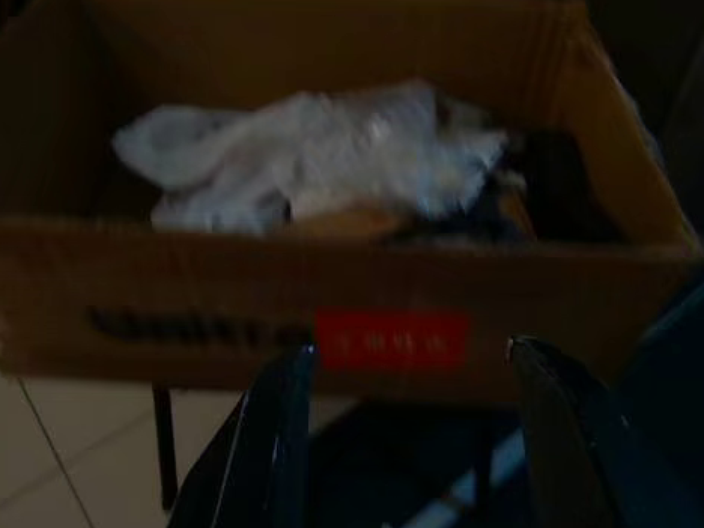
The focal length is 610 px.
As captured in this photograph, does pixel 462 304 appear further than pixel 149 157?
No

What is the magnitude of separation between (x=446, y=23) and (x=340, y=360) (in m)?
0.323

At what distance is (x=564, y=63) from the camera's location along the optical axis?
0.552 meters

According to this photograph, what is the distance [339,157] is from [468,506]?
50.5 cm

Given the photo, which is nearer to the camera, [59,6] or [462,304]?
[462,304]

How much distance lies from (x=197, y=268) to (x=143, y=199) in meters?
0.269

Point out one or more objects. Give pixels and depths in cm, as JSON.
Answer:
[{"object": "red label", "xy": [387, 340], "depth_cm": 38.6}]

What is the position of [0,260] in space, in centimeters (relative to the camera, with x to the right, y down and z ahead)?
(-20.1, -0.2, 35.7)

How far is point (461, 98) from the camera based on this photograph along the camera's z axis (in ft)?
1.938

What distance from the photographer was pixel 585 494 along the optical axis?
0.073 m

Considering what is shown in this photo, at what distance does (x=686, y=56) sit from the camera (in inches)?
23.62

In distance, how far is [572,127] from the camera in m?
0.527

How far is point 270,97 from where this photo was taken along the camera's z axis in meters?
0.600

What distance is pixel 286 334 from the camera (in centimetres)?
39.0

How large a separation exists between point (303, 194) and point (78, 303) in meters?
0.192

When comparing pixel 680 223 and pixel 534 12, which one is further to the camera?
pixel 534 12

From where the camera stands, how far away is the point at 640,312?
1.161ft

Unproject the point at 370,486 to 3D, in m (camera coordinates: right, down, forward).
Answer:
(0.024, 0.286, 0.786)
